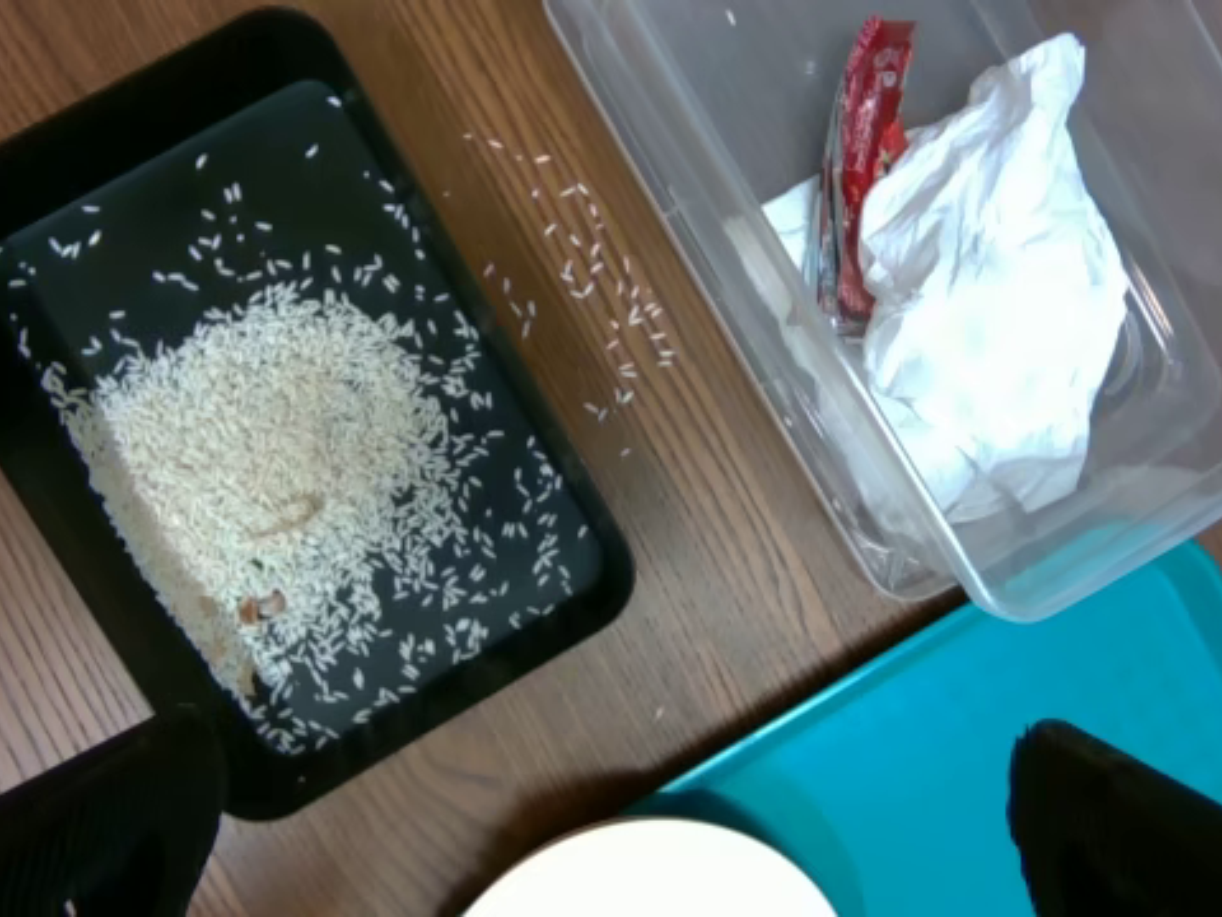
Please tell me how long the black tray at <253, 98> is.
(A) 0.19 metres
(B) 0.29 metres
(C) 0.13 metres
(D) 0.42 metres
B
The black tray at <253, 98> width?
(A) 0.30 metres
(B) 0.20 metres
B
